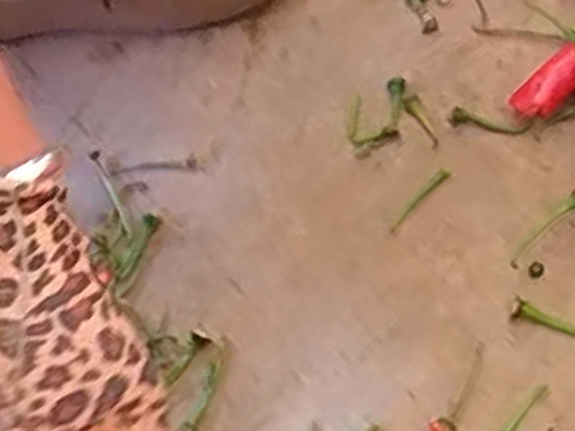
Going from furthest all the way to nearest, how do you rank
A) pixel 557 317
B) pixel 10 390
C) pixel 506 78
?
pixel 506 78
pixel 557 317
pixel 10 390

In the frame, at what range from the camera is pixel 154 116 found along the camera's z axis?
55.3cm

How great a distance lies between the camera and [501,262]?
484 millimetres

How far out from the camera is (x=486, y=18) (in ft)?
1.758

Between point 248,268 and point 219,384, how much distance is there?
2.47 inches

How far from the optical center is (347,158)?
20.57 inches

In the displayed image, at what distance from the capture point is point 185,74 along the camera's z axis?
0.554 m

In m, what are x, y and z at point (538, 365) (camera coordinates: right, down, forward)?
(0.126, 0.075, 0.461)

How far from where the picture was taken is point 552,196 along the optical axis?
49.4 centimetres

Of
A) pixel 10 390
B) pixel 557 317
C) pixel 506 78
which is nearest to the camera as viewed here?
pixel 10 390

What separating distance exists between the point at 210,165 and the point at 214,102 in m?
0.041

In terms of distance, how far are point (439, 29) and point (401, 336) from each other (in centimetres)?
18.6

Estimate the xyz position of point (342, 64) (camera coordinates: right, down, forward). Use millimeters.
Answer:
(33, -90, 541)

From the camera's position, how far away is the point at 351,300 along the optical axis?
1.611 ft

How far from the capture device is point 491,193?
499mm

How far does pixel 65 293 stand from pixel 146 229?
200 mm

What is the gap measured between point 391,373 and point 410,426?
0.028 m

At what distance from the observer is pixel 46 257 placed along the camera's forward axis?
1.055 ft

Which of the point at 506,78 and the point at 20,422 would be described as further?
the point at 506,78

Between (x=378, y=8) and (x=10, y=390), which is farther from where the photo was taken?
(x=378, y=8)

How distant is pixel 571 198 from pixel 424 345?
0.362 ft

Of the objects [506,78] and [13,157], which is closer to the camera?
[13,157]

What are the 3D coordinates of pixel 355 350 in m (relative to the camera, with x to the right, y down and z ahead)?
(0.036, 0.069, 0.482)
